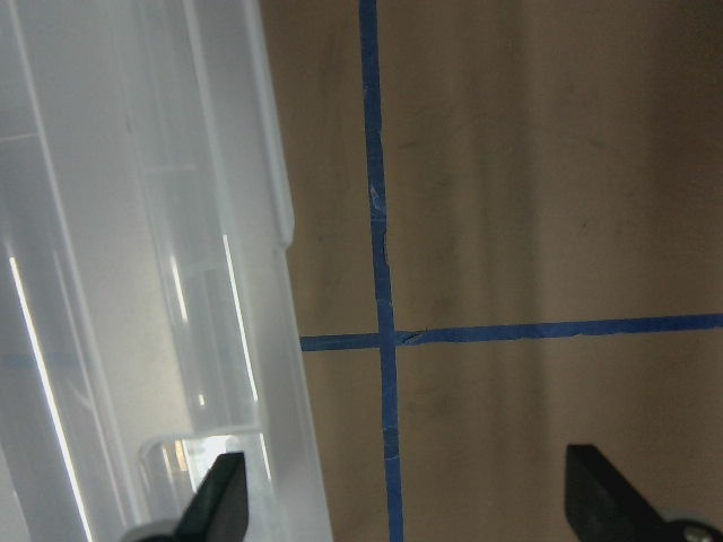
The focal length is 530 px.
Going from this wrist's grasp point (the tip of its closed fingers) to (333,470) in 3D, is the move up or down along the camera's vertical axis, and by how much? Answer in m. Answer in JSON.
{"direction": "down", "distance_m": 0.077}

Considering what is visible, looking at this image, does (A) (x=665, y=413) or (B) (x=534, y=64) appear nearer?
(B) (x=534, y=64)

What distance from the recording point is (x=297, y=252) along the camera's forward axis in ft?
1.057

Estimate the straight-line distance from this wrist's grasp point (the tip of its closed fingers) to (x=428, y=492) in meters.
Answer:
0.221

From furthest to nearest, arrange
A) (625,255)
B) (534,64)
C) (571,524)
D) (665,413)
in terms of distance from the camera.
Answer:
1. (665,413)
2. (625,255)
3. (534,64)
4. (571,524)

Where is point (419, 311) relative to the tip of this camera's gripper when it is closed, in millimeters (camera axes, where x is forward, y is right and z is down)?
(170, 23, -32)

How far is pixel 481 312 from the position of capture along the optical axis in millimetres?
329

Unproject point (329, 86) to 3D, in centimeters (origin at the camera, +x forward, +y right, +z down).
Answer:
(30.2, -2.0, -10.6)

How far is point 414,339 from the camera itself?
334mm

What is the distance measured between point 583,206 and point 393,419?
179mm

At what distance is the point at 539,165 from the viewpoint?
31.0 cm

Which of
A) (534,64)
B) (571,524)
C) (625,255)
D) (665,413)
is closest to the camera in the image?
(571,524)

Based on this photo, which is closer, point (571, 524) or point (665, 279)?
point (571, 524)

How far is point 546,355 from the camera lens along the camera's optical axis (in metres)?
0.335

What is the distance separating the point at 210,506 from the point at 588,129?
0.933 feet

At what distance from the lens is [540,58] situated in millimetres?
297

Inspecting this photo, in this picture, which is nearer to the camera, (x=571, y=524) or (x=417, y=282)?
(x=571, y=524)

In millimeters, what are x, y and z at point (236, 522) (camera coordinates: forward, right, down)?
(134, -33, 64)

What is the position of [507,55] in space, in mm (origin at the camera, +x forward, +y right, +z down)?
(297, 81, -122)

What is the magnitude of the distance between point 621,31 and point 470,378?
0.731ft

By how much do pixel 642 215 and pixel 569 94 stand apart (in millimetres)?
85

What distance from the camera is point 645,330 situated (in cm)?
33.1

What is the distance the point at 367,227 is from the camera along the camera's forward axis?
0.319 meters

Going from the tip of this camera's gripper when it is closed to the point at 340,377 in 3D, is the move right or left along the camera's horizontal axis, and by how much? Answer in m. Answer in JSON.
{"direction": "left", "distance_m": 0.027}

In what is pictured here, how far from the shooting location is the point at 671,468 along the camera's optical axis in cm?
35.1

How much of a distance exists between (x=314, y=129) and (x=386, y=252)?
8.5 cm

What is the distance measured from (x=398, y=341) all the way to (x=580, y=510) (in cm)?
20.2
